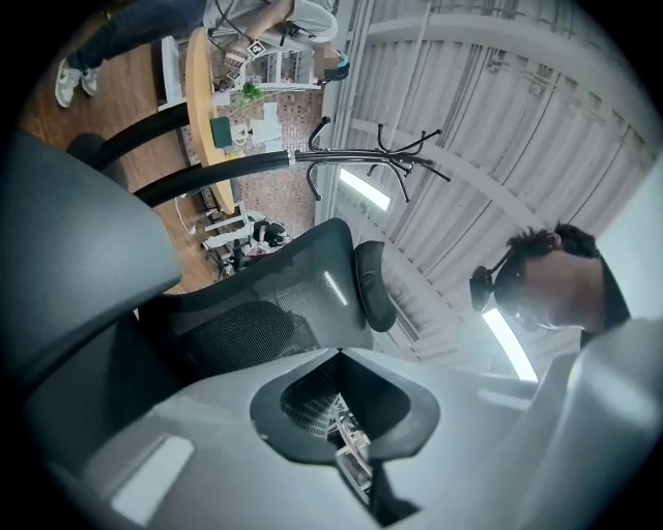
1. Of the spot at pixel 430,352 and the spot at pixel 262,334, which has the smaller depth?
It's the spot at pixel 262,334.
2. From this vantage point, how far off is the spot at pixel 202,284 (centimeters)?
Its depth is about 146 centimeters.
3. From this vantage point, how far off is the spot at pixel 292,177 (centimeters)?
The camera is 262 centimeters from the spot at pixel 292,177.
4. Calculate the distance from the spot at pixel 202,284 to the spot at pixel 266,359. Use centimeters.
I get 179 centimeters.
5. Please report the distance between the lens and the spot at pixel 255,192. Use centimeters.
About 243 centimeters from the camera.
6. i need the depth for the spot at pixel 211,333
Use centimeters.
23 centimeters.
